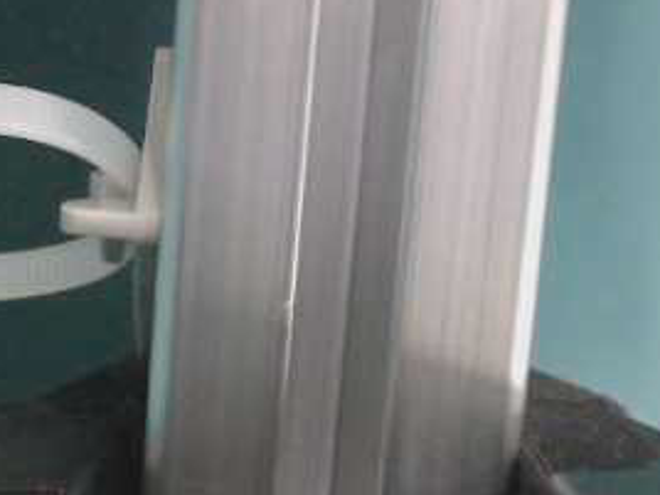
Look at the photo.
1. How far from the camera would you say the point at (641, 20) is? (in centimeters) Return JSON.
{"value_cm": 17.9}
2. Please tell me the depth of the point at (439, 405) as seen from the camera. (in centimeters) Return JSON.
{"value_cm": 11.3}
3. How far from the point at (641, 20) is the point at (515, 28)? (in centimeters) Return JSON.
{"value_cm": 7.1}
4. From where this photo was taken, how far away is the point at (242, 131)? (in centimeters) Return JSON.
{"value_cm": 11.0}
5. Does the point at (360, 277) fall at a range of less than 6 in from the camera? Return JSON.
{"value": true}
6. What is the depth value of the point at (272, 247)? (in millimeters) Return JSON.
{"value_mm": 111}
